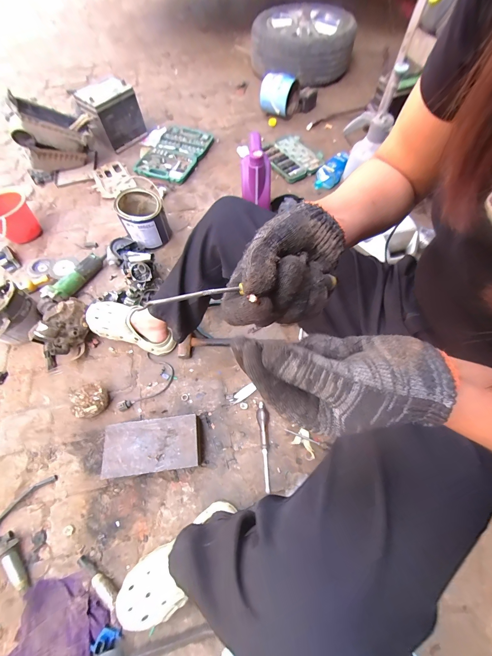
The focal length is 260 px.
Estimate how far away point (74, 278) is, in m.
0.828
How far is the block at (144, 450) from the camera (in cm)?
63.4
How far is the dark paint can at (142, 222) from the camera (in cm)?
92.2
